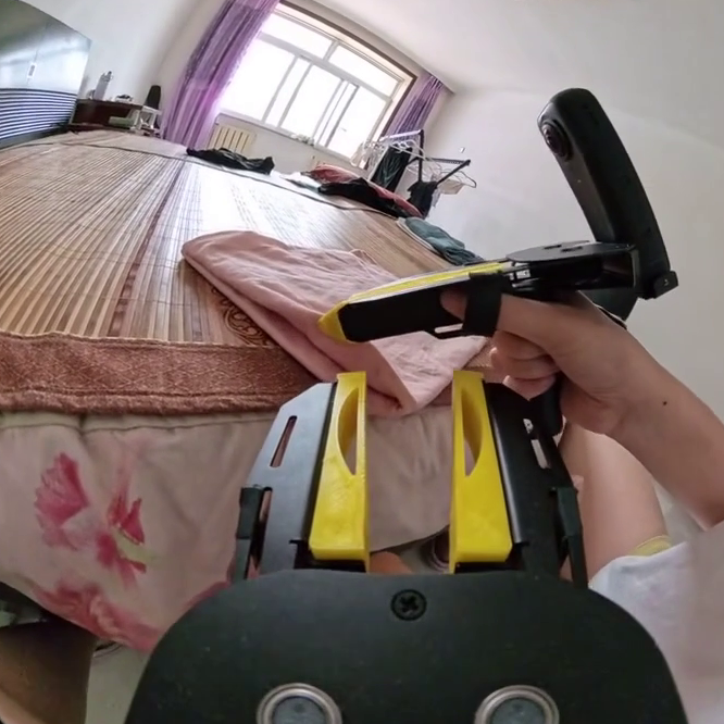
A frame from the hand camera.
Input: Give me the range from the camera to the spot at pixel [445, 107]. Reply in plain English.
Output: About 4.22 metres.
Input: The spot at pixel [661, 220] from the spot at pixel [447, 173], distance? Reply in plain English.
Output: Just about 2.56 metres.
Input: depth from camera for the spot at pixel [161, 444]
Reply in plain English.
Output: Close to 0.22 metres.
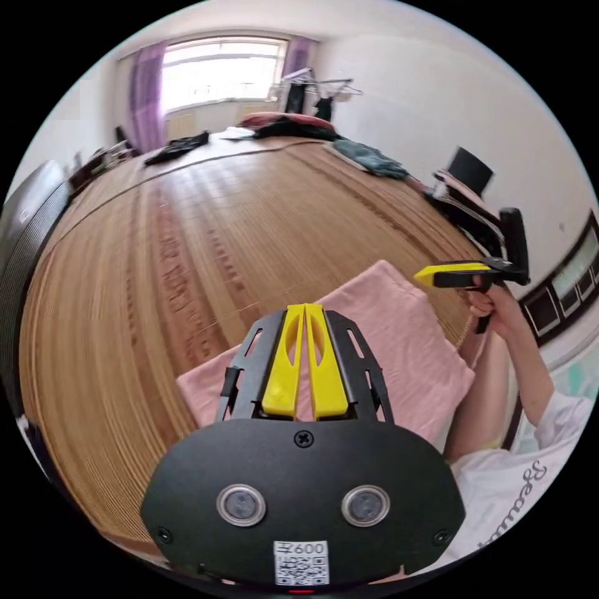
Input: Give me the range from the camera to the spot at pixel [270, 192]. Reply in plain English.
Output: About 0.52 metres.
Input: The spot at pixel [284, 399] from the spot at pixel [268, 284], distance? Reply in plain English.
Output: Just about 0.29 metres.
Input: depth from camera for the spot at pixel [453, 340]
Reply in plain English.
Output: Close to 0.33 metres.
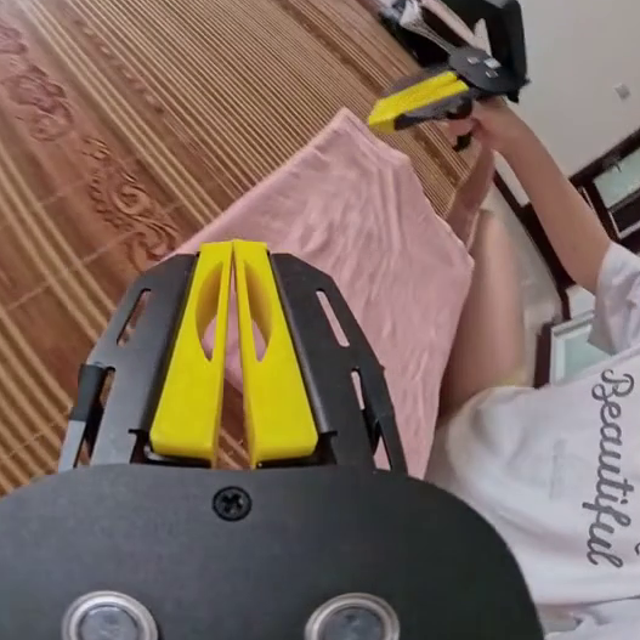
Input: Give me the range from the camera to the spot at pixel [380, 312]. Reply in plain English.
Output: About 0.47 metres.
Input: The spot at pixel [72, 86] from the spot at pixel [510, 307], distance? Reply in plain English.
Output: Just about 0.95 metres.
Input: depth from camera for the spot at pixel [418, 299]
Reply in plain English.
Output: Close to 0.54 metres.
